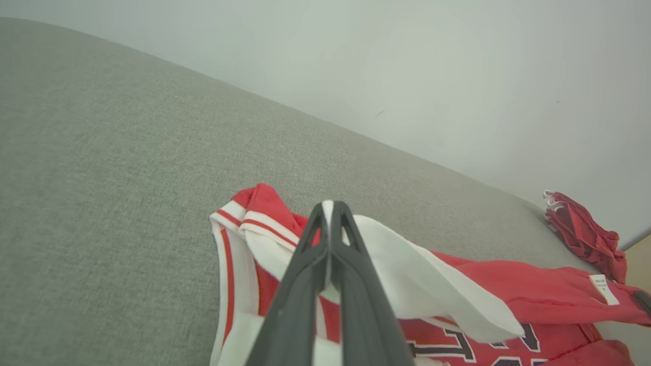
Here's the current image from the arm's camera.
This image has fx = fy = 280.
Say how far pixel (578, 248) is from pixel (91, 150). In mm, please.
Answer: The actual distance between pixel (578, 248) and pixel (91, 150) is close to 674 mm.
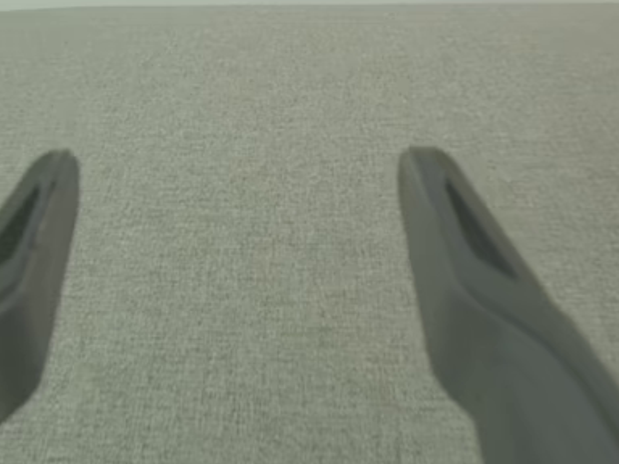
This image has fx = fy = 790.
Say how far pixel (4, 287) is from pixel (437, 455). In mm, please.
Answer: The actual distance between pixel (4, 287) and pixel (437, 455) is close to 171 mm.
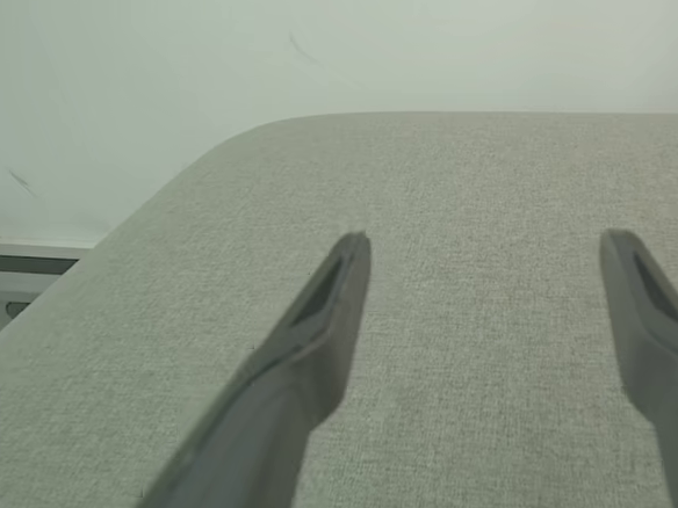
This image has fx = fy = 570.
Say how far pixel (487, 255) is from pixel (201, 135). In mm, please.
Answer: The actual distance between pixel (487, 255) and pixel (201, 135) is close to 578 mm.
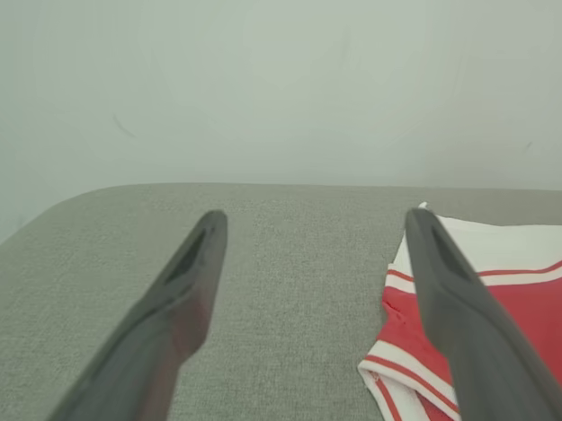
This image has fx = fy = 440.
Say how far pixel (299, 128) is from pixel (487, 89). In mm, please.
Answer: The actual distance between pixel (299, 128) and pixel (487, 89) is close to 261 mm.
